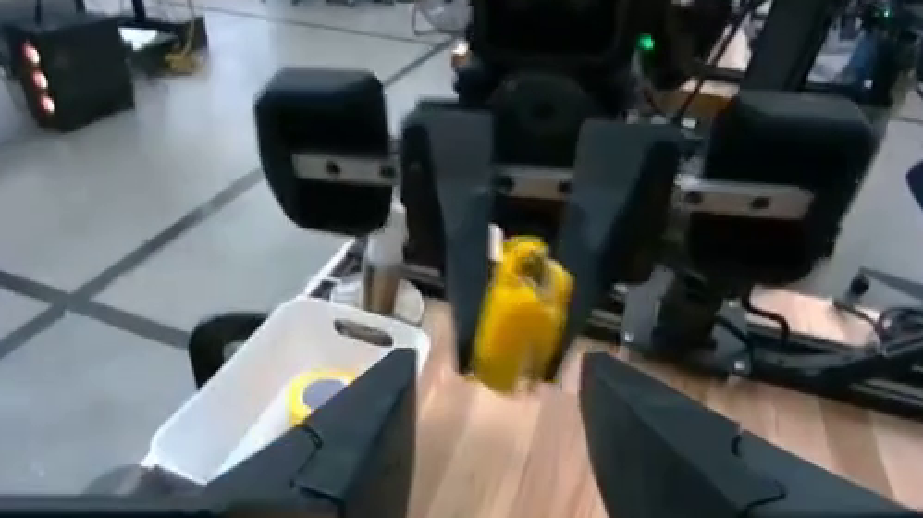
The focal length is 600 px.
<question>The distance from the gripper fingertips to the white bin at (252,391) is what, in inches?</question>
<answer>16.7 in</answer>
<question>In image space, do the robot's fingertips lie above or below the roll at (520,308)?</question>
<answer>below</answer>
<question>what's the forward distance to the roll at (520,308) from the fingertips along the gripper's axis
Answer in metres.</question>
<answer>0.026 m</answer>
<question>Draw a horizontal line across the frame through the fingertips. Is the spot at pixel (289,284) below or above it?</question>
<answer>above</answer>
